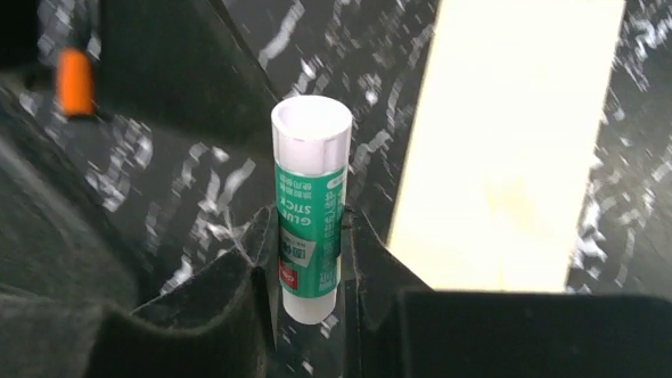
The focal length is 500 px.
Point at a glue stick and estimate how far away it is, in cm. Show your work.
Pixel: (309, 116)
Endpoints: (278, 210), (343, 210)
Span in pixels = 343 - 278 = 65 px
Actual span ≈ 1.7 cm
Distance = focal length * actual span / span in pixels = 500 * 1.7 / 65 = 13.1 cm
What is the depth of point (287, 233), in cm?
13.3
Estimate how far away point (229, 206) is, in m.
0.39
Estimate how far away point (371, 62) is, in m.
0.35
